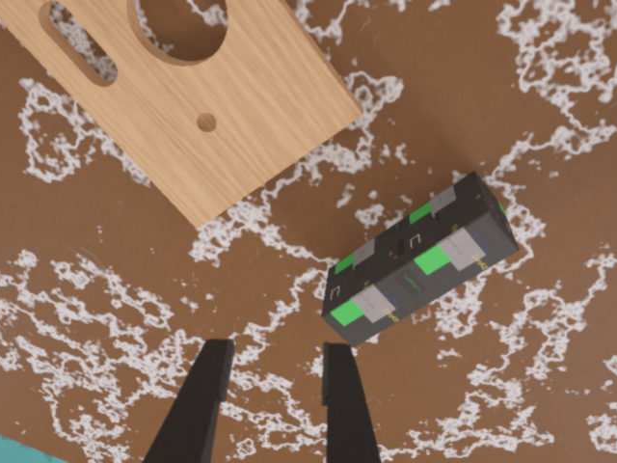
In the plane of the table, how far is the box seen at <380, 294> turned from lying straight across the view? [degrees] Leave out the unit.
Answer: 42
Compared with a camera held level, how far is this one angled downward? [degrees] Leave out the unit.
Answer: 60
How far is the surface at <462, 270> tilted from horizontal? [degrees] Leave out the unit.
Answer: 0
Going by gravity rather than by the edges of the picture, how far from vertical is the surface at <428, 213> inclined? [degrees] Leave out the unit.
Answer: 0
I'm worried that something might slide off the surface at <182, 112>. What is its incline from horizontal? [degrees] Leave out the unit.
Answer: 0
